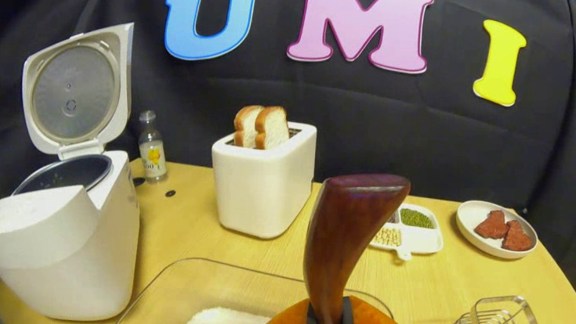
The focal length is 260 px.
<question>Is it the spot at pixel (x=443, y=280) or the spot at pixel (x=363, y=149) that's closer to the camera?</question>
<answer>The nearer one is the spot at pixel (x=443, y=280).</answer>
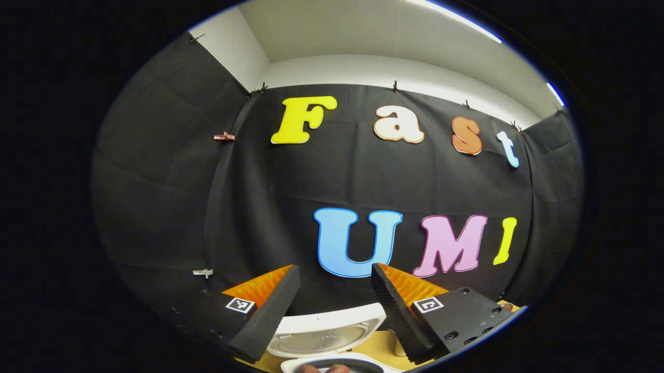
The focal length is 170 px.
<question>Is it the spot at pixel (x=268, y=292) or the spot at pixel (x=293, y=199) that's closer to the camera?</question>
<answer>The nearer one is the spot at pixel (x=268, y=292).</answer>
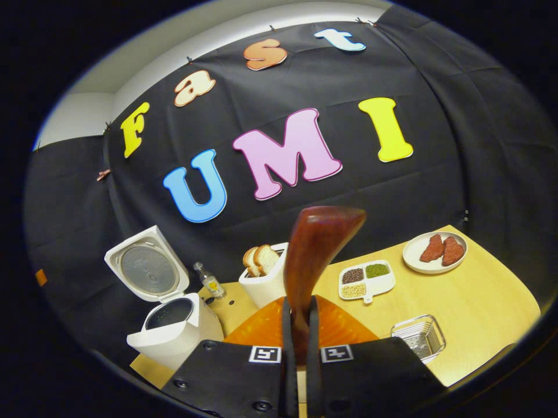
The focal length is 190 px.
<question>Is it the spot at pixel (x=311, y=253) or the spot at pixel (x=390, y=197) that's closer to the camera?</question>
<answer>The nearer one is the spot at pixel (x=311, y=253).</answer>
